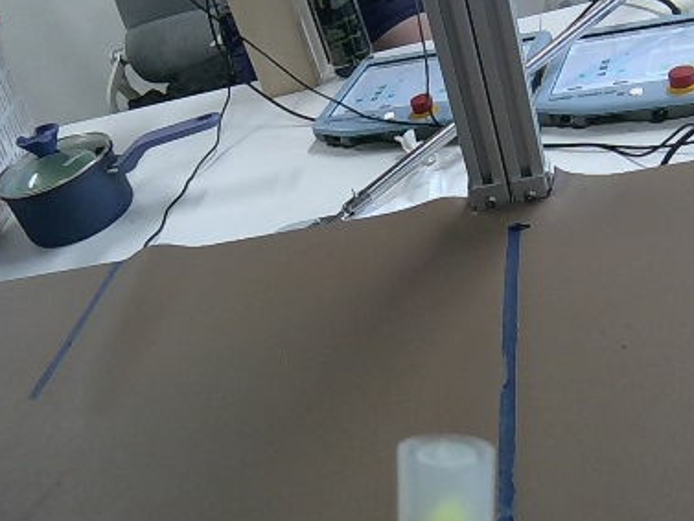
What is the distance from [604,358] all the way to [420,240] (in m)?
0.221

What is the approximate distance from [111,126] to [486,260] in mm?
1020

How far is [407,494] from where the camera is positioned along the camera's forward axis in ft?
0.444

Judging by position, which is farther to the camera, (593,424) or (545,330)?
(545,330)

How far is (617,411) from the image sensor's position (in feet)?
1.641

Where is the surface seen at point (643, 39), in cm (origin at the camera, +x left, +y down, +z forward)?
(-37.3, -27.8, 107.1)

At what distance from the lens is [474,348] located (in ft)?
1.925

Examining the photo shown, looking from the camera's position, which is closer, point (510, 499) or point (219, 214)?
point (510, 499)

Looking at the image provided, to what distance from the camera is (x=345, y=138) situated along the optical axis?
114.8 cm

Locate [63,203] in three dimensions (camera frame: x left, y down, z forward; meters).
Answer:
(0.376, -0.075, 1.143)

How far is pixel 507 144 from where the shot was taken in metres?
0.678

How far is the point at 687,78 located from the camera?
3.036 ft

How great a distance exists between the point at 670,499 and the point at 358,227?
396 millimetres

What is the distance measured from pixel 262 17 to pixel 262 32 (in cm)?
2.3

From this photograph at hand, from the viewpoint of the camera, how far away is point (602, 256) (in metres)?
0.623

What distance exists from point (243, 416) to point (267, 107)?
0.837 metres

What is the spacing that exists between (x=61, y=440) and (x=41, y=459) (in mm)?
19

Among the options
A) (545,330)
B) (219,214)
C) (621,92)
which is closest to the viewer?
(545,330)

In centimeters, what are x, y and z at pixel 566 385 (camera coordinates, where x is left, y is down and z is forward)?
(-13.8, 7.9, 53.0)

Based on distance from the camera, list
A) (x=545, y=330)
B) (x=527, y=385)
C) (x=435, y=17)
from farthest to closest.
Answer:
(x=435, y=17), (x=545, y=330), (x=527, y=385)

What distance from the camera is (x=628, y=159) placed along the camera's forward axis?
2.992ft

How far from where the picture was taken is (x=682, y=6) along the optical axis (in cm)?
114.9

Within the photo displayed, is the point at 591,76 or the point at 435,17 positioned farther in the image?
the point at 591,76
